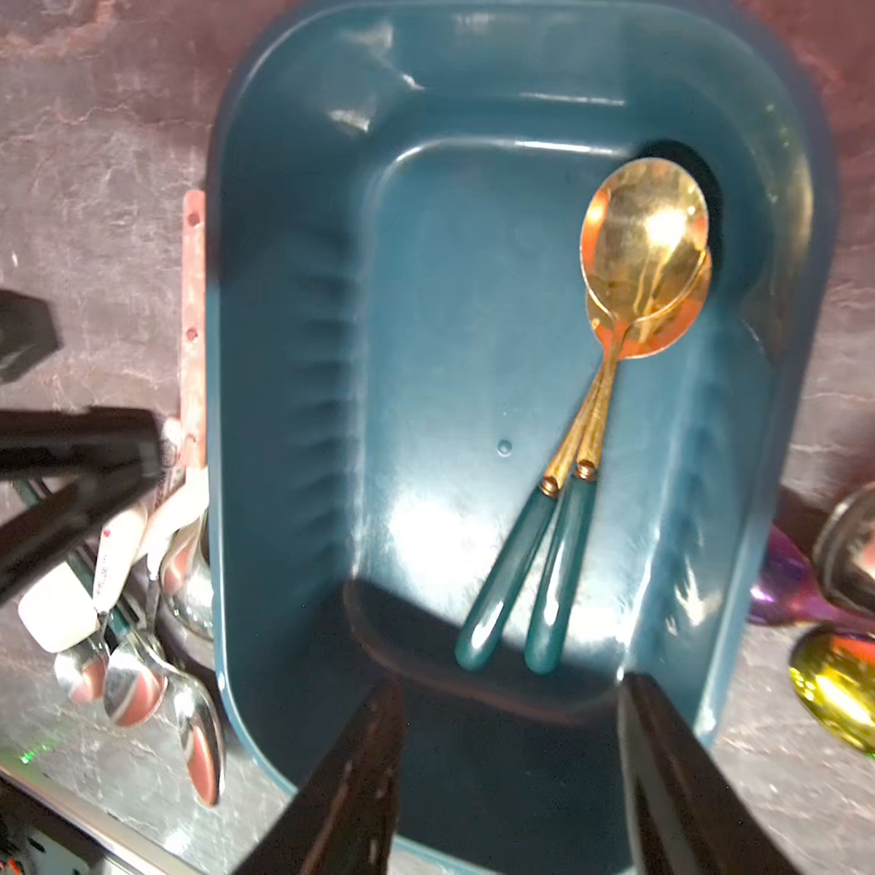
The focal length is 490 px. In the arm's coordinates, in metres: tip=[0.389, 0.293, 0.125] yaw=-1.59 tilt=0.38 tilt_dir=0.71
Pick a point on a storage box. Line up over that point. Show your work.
Storage box: pixel (219, 378)
Where the gripper would land: (583, 516)
Error right in the picture ≈ -0.117 m
Error up in the picture ≈ 0.052 m
Picture right, in the arm's axes = (cos(yaw), sin(yaw)) = (cos(-1.59), sin(-1.59)) = (-0.019, -1.000)
Picture up, in the arm's axes = (-sin(yaw), cos(yaw)) = (1.000, -0.019)
Move = error right × picture right + error up × picture up = -0.117 × (-0.019, -1.000) + 0.052 × (1.000, -0.019) = (0.054, 0.116) m
Target = tip + move = (0.389, 0.293) + (0.054, 0.116) = (0.443, 0.409) m
Distance to move = √(0.054² + 0.116²) = 0.128 m
Lined up to begin with (within 0.02 m)? 0.128 ≥ 0.02, so no
